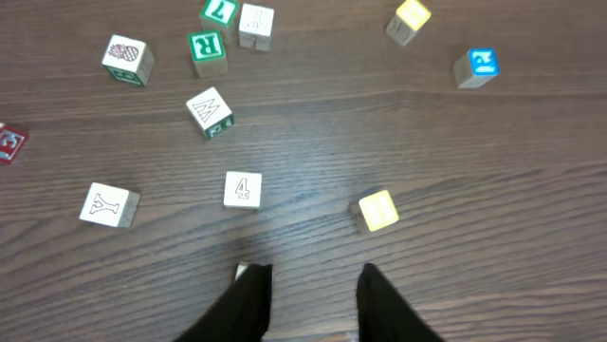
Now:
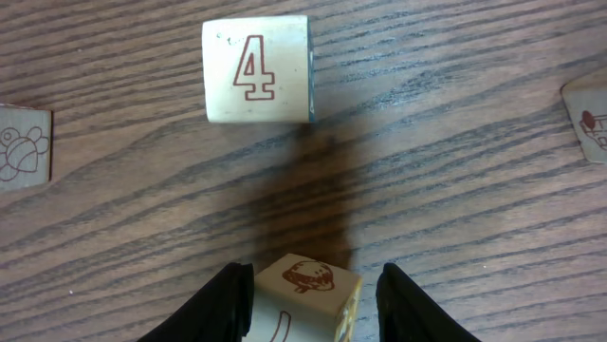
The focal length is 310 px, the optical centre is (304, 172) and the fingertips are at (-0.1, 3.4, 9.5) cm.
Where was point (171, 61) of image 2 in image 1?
[201, 179]
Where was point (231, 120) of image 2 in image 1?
[233, 204]
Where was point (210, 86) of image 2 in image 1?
[227, 192]
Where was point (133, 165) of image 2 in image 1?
[175, 222]
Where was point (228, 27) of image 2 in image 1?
[235, 174]
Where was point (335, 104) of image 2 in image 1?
[268, 203]
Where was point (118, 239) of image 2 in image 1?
[158, 258]
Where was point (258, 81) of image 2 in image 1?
[243, 192]
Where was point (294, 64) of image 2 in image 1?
[256, 188]
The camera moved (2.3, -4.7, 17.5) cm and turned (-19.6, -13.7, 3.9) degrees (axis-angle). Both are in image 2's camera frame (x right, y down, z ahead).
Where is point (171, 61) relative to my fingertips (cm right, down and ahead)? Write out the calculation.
Match in image 1: (201, 179)
Lens distortion: small
With the camera's turn undone = (201, 179) rotated by (19.6, 13.7, -3.9) degrees = (273, 76)
Disparity in x = 273 − 171 = 102 px
Pixels from centre = 273 − 304 = -31 px
Depth = (focal length × move right − pixels from centre × move ahead) / disparity = (310 × 2.3 − (-31) × 17.5) / 102 = (713 − (-542.5)) / 102 = 1255.5 / 102 = 12.3 cm
Right of the camera = (x − centre x) × depth / focal length = (171 − 304) × 12.3 / 310 = -5.3 cm
Down from the camera = (y − centre y) × depth / focal length = (61 − 172) × 12.3 / 310 = -4.4 cm
Offset = (right, down, depth) − fingertips = (-5.3, -4.4, 12.3) − (-0.1, 3.4, 9.5) = (-5.2, -7.8, 2.8) cm
Is that point where the fingertips would close? no
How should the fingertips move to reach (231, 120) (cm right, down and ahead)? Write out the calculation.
Match in image 1: (233, 204)
Lens distortion: small
With the camera's turn undone = (233, 204) rotated by (19.6, 13.7, -3.9) degrees = (307, 99)
Disparity in x = 307 − 231 = 76 px
Pixels from centre = 307 − 304 = 3 px
Depth = (focal length × move right − pixels from centre × move ahead) / disparity = (310 × 2.3 − 3 × 17.5) / 76 = (713 − 52.5) / 76 = 660.5 / 76 = 8.7 cm
Right of the camera = (x − centre x) × depth / focal length = (231 − 304) × 8.7 / 310 = -2.0 cm
Down from the camera = (y − centre y) × depth / focal length = (120 − 172) × 8.7 / 310 = -1.5 cm
Offset = (right, down, depth) − fingertips = (-2.0, -1.5, 8.7) − (-0.1, 3.4, 9.5) = (-1.9, -4.9, -0.8) cm
Is that point where the fingertips would close? no
